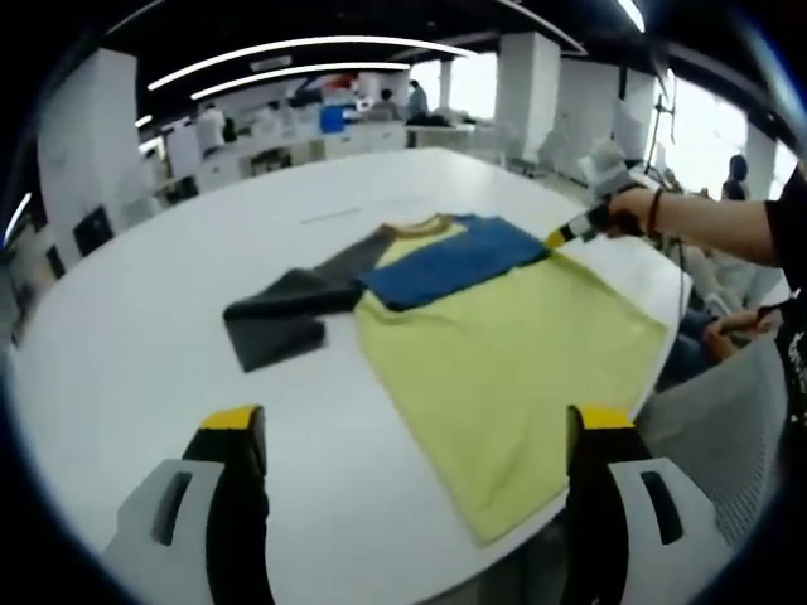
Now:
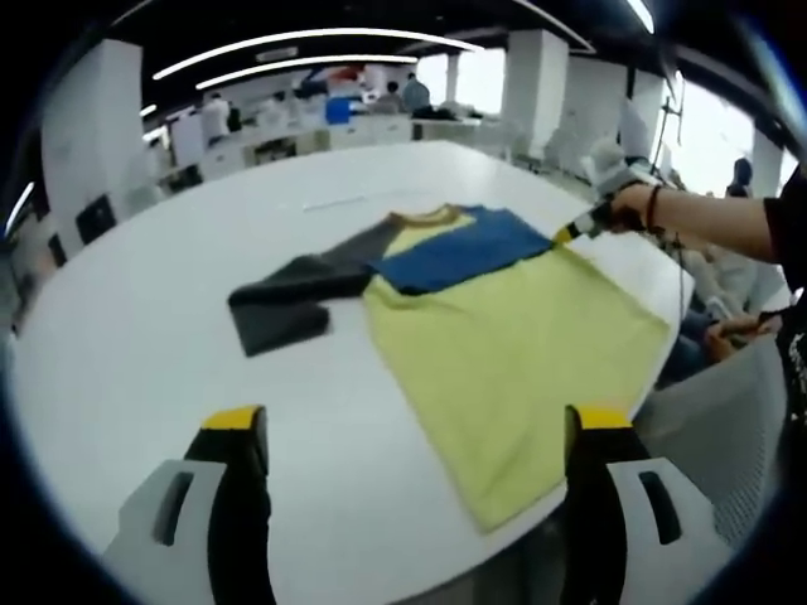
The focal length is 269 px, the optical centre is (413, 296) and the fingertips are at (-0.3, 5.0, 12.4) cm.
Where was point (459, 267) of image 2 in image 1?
[448, 279]
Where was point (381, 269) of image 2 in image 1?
[371, 283]
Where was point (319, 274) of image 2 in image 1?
[312, 289]
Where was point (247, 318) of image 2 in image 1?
[243, 333]
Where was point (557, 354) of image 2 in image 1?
[552, 362]
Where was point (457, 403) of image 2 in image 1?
[450, 415]
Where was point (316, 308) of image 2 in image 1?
[310, 323]
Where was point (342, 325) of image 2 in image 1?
[336, 340]
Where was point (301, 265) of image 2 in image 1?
[295, 279]
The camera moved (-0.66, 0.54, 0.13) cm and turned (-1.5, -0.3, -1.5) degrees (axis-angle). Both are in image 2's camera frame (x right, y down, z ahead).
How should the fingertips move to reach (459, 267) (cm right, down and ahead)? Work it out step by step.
In image 1: (448, 279)
Lens distortion: small
Without the rotation = (448, 279) rotated by (1.5, 0.3, 1.5) degrees = (450, 273)
Shift in x = 450 - 459 = -9 px, too small to triangulate
Depth ≈ 33.1 cm
Right of the camera = (x - centre x) × depth / focal length = (459 - 413) × 33.1 / 269 = 5.7 cm
Down from the camera = (y - centre y) × depth / focal length = (267 - 296) × 33.1 / 269 = -3.6 cm
From the fingertips = (right, down, depth) - fingertips = (5.7, -3.6, 33.1) - (-0.3, 5.0, 12.4) = (6.0, -8.6, 20.7) cm
Would closing now pinch that exact spot? no
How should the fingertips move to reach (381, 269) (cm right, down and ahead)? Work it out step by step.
In image 1: (371, 283)
Lens distortion: small
Without the rotation = (371, 283) rotated by (1.5, 0.3, 1.5) degrees = (373, 275)
Shift in x = 373 - 381 = -8 px, too small to triangulate
Depth ≈ 31.9 cm
Right of the camera = (x - centre x) × depth / focal length = (381 - 413) × 31.9 / 269 = -3.8 cm
Down from the camera = (y - centre y) × depth / focal length = (269 - 296) × 31.9 / 269 = -3.2 cm
From the fingertips = (right, down, depth) - fingertips = (-3.8, -3.2, 31.9) - (-0.3, 5.0, 12.4) = (-3.5, -8.2, 19.5) cm
Would closing now pinch that exact spot? no
